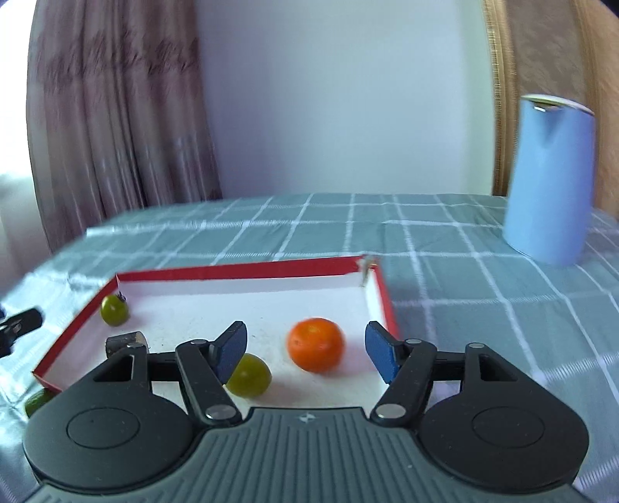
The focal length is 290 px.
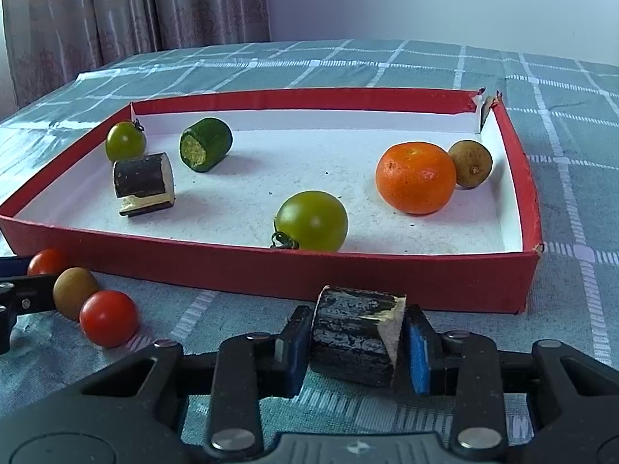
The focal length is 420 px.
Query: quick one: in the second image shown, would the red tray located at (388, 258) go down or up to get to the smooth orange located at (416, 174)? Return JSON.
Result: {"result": "up"}
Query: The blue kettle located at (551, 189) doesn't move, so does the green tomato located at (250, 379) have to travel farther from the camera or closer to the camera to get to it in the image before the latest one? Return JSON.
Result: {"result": "farther"}
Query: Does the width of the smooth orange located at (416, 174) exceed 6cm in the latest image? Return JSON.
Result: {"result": false}
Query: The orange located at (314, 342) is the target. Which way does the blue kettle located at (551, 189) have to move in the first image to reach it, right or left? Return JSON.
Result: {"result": "left"}
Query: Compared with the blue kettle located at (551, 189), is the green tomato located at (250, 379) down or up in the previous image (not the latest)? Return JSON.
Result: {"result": "down"}
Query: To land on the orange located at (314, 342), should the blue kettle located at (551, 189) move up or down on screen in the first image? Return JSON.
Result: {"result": "down"}
